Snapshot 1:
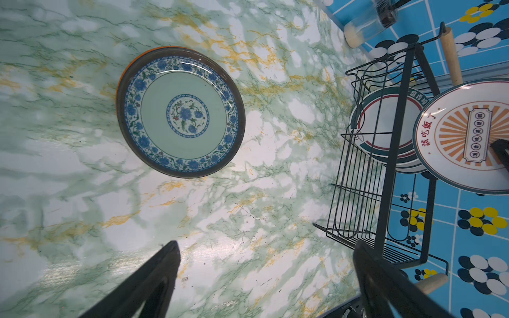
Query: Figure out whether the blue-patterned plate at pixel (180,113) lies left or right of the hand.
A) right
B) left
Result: B
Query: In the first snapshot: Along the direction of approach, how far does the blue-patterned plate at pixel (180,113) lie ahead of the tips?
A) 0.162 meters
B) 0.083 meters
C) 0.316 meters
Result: A
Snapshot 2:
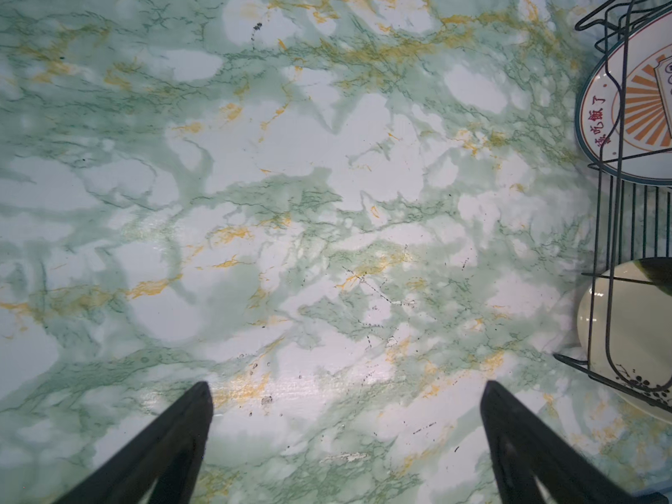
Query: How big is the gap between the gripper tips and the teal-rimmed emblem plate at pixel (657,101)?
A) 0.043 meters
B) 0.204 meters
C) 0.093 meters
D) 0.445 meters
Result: D
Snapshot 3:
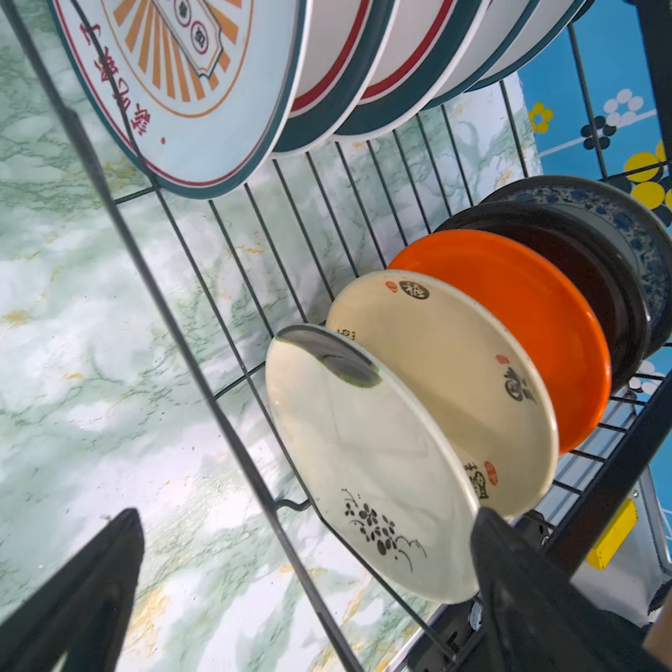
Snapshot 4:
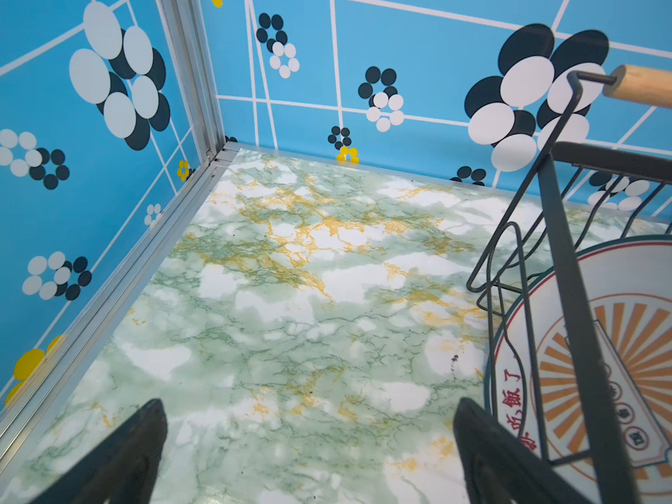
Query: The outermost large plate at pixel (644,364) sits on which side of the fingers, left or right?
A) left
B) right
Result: B
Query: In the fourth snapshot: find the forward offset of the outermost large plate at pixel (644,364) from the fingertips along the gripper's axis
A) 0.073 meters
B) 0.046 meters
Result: A
